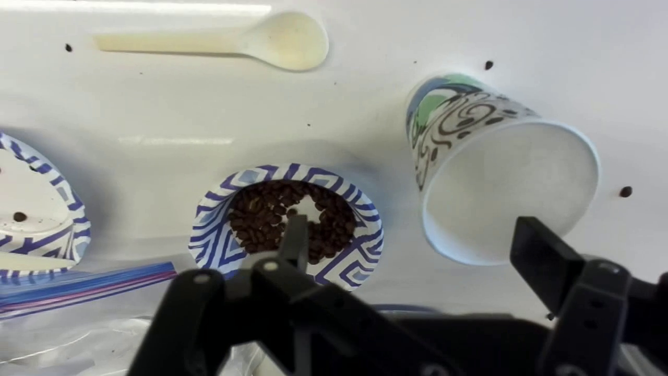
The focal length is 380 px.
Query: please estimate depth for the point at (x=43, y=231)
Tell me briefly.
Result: The depth is 12.7 inches.
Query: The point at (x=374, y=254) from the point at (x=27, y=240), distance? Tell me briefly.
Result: Just about 11.4 inches.
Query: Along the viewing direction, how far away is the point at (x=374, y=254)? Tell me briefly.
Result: The camera is 12.2 inches from the point at (x=374, y=254).
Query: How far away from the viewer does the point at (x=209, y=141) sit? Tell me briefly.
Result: Maybe 11.2 inches.
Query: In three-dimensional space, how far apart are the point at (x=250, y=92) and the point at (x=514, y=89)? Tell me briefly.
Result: Roughly 7.4 inches.
